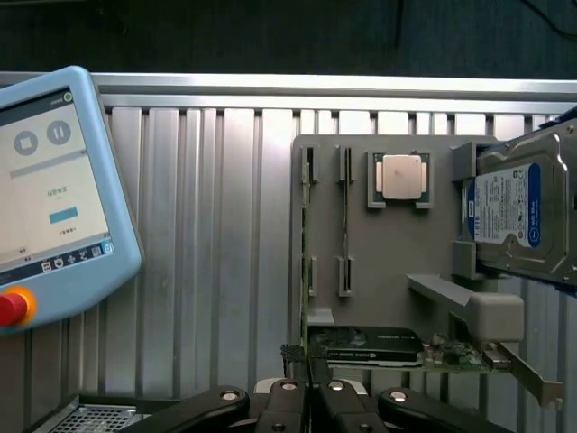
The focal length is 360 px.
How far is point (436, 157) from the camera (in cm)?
35.7
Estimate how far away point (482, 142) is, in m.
0.319
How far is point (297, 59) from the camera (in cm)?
121.8
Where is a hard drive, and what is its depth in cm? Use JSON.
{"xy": [519, 202], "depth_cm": 25.9}
